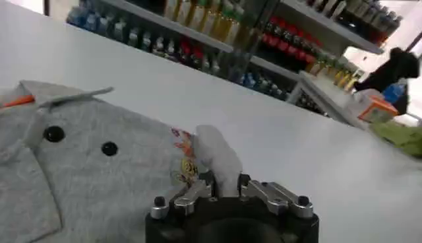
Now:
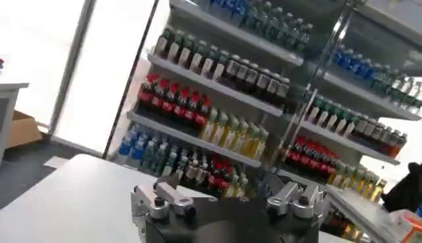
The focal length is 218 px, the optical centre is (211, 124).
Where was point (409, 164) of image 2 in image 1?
[392, 50]
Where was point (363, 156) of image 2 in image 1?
[348, 47]
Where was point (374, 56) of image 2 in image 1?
out of view
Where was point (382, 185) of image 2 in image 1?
[359, 76]
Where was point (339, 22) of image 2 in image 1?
out of view
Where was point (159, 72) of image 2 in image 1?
out of view
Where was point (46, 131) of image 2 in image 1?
out of view
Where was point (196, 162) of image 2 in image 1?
[160, 46]
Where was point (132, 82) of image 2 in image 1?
out of view
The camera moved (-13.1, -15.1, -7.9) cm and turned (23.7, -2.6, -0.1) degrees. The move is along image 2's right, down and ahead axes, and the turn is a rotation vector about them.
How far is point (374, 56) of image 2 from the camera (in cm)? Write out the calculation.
Match in image 1: out of view, so can't triangulate
Depth by eye ≈ 161.3 cm
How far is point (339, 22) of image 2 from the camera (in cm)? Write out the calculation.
Match in image 1: out of view, so can't triangulate
Depth by eye ≈ 122.6 cm
